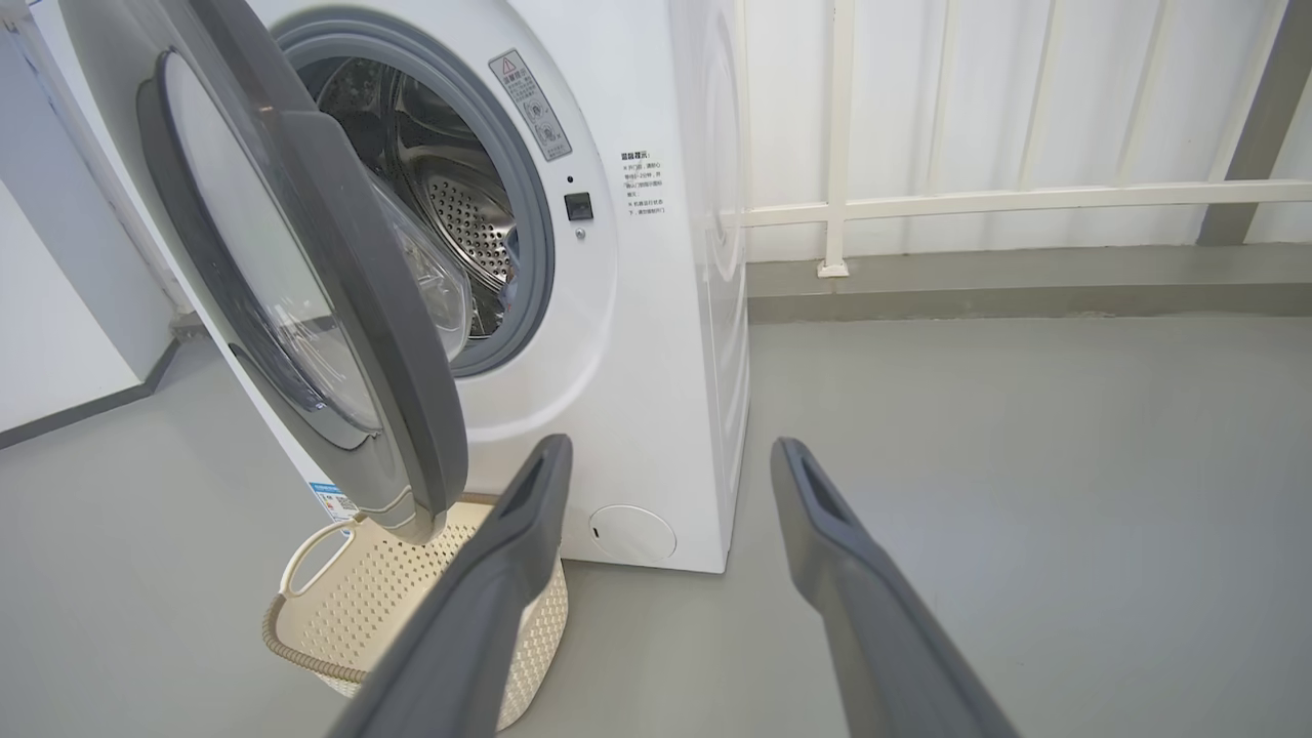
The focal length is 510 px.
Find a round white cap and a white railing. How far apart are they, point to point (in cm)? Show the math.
Round white cap: at (632, 534), depth ≈ 57.7 cm
White railing: at (1025, 195), depth ≈ 102.9 cm
Gap across the image ≈ 96.3 cm
Depth gap = 102.9 − 57.7 = 45.2 cm
Total distance = √(gap across the image² + depth gap²) = √(96.3² + 45.2²) = 106.4 cm
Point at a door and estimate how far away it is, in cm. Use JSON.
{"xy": [379, 338], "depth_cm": 22.9}
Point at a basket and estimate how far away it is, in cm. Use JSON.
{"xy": [390, 595], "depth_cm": 61.7}
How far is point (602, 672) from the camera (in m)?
0.52
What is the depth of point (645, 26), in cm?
32.1
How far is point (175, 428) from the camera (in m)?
1.16
